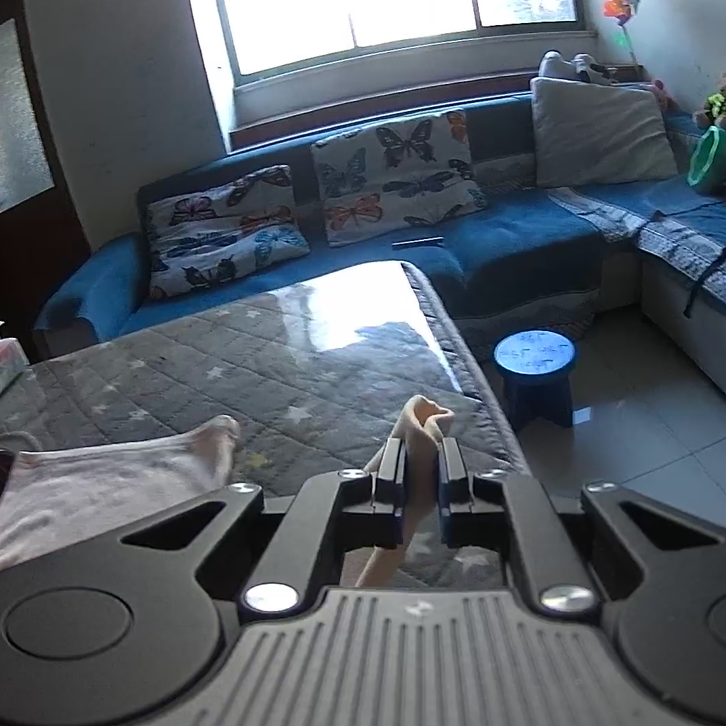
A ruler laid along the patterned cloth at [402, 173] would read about 0.595 m.
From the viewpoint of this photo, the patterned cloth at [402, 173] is 1.831 m away.
